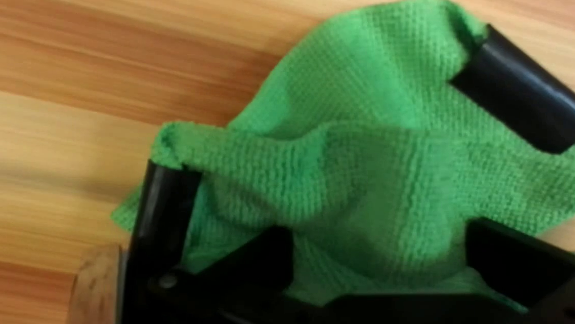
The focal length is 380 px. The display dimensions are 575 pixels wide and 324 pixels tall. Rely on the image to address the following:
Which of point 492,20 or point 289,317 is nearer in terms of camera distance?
point 289,317

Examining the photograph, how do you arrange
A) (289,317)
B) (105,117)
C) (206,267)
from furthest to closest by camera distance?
(105,117)
(206,267)
(289,317)

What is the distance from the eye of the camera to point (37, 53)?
127 millimetres

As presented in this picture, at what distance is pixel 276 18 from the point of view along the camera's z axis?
12.3 centimetres

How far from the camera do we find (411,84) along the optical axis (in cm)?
12.4

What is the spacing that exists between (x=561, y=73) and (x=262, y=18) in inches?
4.10

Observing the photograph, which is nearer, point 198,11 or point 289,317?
point 289,317

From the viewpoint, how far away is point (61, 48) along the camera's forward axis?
0.126 metres

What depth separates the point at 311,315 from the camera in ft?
0.260

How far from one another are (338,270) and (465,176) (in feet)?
0.183

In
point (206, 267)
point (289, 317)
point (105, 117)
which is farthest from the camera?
point (105, 117)

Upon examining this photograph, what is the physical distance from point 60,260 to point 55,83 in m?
0.067

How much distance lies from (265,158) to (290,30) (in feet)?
0.142

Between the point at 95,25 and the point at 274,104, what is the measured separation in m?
0.062

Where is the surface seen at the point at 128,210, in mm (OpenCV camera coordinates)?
(-57, 17, 136)

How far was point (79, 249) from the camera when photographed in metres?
0.146

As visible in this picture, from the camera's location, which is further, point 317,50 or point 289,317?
point 317,50

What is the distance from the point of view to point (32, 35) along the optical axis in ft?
0.411

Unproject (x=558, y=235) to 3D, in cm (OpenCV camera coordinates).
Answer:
(10.8, 2.9, 14.4)

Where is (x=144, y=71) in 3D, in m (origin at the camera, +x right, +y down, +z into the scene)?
(-0.047, -0.030, 0.128)

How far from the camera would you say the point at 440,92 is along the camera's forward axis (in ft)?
0.406

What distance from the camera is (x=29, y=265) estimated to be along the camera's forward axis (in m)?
0.148

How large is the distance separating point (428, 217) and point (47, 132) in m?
0.133
